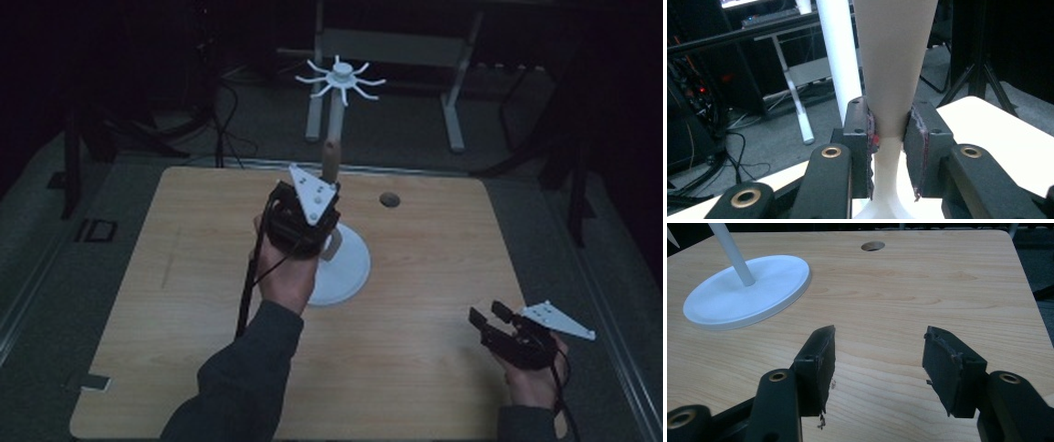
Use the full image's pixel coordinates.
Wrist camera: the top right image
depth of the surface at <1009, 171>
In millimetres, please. I'd estimate 412 mm.
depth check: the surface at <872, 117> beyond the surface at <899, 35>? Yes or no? yes
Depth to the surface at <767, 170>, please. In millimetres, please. About 1398 mm from the camera.
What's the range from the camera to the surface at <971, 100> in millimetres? Looks like 614 mm.
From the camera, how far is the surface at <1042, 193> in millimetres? Maybe 367 mm.
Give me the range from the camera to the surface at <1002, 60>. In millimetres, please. I'd estimate 1435 mm.
